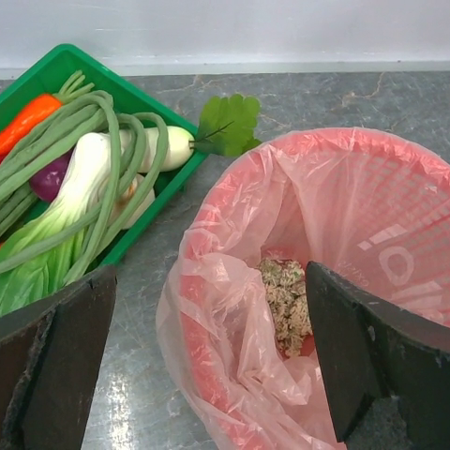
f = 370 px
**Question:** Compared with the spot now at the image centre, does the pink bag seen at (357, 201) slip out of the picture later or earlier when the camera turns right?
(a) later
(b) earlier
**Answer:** (a) later

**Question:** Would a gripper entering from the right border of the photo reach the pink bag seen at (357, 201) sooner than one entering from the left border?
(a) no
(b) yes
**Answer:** (b) yes

